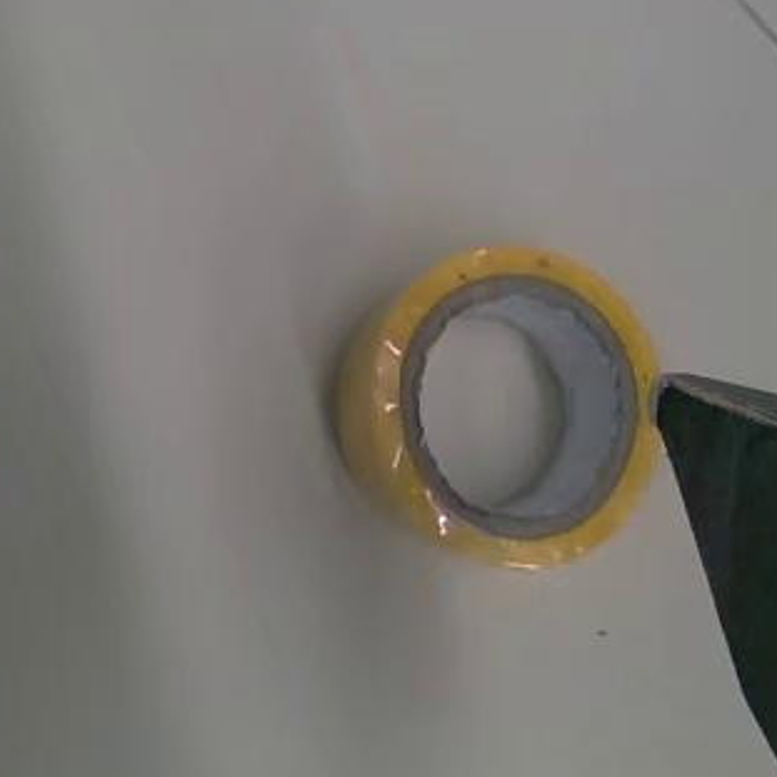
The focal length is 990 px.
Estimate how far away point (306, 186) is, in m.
0.142
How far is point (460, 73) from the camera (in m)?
0.152
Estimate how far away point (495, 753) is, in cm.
13.0
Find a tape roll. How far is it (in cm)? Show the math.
Pixel: (580, 326)
Endpoints: (497, 248), (497, 560)
Apparent span = 560 - 248 = 312 px
Real span: about 4.1 cm
Depth = focal length * real span / apparent span = 990 * 4.1 / 312 = 13.0 cm
